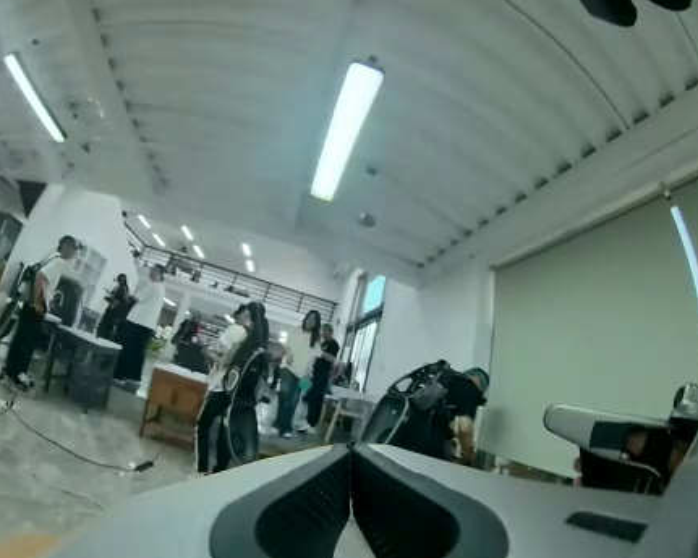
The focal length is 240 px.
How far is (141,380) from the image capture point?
8.349 feet

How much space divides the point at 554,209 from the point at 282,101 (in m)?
2.259

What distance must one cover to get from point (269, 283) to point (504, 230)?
4.605 metres

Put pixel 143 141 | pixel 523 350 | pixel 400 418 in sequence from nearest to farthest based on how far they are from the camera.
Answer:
pixel 400 418 < pixel 523 350 < pixel 143 141

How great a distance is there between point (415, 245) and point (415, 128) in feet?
5.135

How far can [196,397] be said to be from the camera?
196.4cm

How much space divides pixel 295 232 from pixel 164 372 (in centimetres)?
219.7

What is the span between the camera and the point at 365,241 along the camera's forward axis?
3.273 metres

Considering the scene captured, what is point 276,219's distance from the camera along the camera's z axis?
3.070 meters

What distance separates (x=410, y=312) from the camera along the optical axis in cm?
346.6

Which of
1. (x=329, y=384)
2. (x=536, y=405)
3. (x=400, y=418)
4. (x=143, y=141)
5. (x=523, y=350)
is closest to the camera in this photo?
(x=400, y=418)

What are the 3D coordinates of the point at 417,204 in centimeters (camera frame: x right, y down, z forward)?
(67.9, -76.0, 244.5)

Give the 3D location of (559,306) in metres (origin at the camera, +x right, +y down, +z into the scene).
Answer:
(1.684, 0.156, 1.623)

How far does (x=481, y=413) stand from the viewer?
188.9cm

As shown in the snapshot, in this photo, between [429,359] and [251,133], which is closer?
[251,133]

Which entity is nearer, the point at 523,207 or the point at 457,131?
the point at 457,131

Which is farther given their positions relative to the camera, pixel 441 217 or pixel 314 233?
pixel 314 233

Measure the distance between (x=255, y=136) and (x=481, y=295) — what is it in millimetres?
2604

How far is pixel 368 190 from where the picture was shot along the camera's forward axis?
242.9 centimetres

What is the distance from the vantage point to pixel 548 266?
72.67 inches

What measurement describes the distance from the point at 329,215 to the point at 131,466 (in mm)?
3102

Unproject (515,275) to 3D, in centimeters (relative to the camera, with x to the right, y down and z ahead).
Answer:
(162.6, -7.9, 217.2)

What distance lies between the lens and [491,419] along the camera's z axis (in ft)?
5.825
